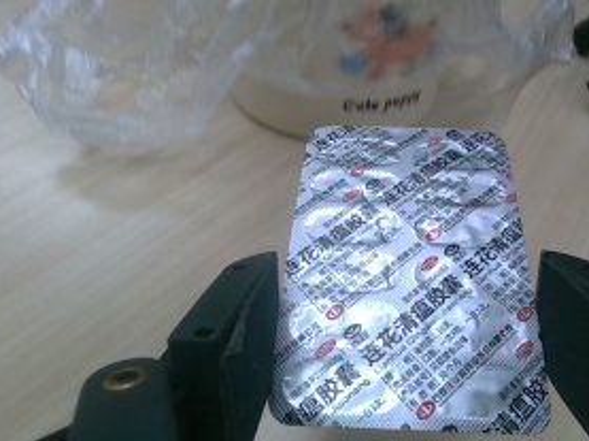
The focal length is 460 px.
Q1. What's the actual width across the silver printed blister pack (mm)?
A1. 53 mm.

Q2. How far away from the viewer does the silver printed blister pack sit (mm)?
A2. 93 mm.

